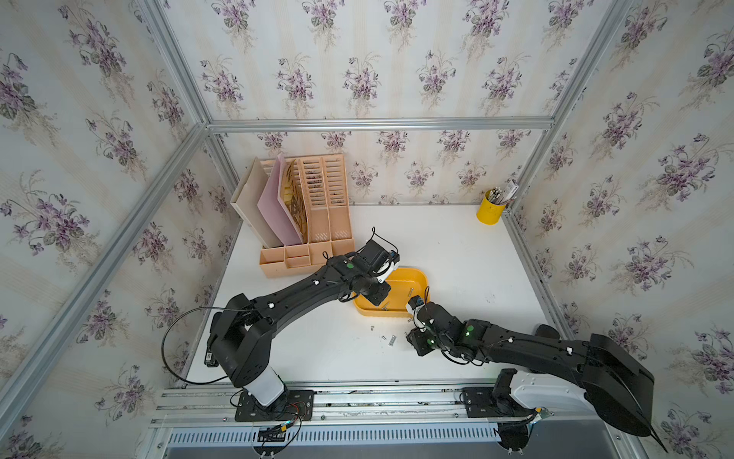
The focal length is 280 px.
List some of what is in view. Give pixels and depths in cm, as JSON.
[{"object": "white slotted cable duct", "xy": [174, 440], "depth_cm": 70.1}, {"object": "pink folder", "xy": [287, 233], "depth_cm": 97.4}, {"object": "beige folder", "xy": [247, 198], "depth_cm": 84.8}, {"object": "yellow pen holder cup", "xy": [489, 212], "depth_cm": 111.5}, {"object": "pens in cup", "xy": [503, 197], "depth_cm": 109.3}]
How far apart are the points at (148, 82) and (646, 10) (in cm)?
127.0
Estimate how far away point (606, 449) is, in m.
0.707
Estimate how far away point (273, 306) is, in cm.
46.9
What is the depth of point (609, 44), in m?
0.775
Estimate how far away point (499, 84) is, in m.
0.906
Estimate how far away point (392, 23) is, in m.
0.776
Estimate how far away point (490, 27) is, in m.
0.787
